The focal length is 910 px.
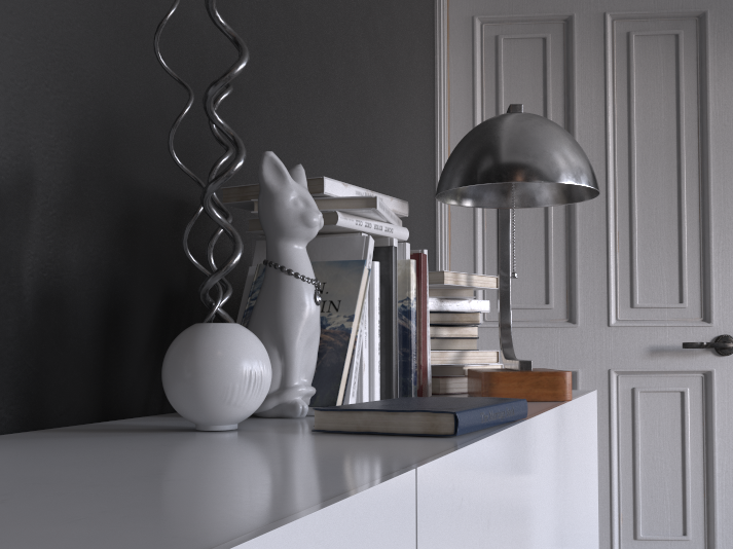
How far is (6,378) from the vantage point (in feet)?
4.05

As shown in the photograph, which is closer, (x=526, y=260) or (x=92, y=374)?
(x=92, y=374)

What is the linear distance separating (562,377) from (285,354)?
0.62 metres

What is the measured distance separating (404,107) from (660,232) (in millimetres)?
1124

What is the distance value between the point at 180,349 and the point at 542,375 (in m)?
0.82

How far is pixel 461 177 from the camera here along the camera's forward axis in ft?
5.70

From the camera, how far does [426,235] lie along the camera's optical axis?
3162 millimetres

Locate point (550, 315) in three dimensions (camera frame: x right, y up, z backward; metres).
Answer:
(0.69, -0.15, -3.39)

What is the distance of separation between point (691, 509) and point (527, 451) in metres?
2.33

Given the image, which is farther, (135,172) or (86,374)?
(135,172)

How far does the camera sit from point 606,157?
3.40 meters

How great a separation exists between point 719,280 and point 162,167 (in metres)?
2.39

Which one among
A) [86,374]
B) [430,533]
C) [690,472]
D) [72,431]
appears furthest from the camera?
[690,472]

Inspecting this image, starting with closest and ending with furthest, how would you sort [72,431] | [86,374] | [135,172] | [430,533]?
[430,533] < [72,431] < [86,374] < [135,172]

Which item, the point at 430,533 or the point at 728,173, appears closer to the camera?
the point at 430,533

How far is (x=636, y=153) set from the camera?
3.41 metres

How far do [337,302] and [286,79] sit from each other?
2.73 ft

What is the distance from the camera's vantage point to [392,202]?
5.71ft

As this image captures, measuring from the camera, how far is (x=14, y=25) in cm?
128

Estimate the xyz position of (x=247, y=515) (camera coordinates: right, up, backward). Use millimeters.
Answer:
(-74, -149, -558)

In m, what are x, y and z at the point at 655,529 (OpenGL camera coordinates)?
(1.06, -0.94, -3.30)

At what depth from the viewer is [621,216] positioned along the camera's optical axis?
3.40 meters

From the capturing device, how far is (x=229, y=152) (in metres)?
1.29
